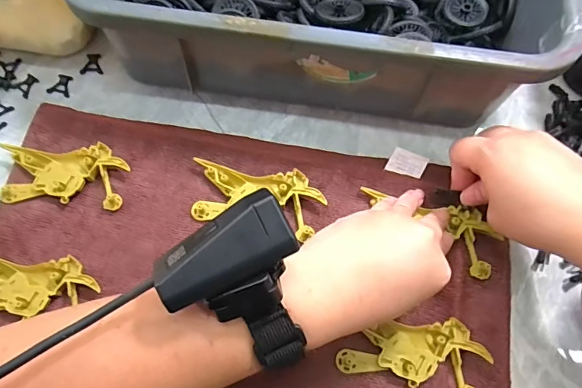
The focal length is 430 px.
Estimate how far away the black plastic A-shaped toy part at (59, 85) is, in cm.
38.7
